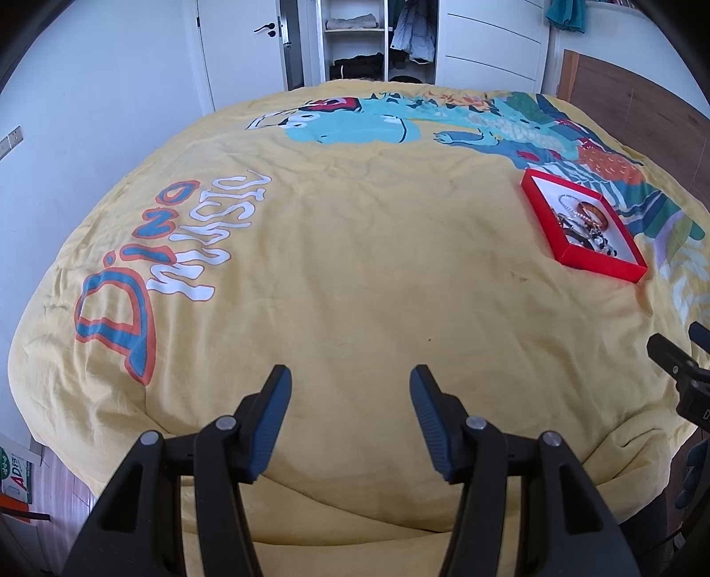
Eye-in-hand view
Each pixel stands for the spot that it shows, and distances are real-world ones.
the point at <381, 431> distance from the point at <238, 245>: 25 centimetres
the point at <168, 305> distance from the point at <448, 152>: 53 centimetres
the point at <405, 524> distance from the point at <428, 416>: 14 centimetres
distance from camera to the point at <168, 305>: 24 centimetres
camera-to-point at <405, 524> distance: 15 centimetres
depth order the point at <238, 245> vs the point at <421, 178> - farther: The point at <421, 178>
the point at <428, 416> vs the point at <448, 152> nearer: The point at <428, 416>
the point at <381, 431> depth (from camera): 18 centimetres
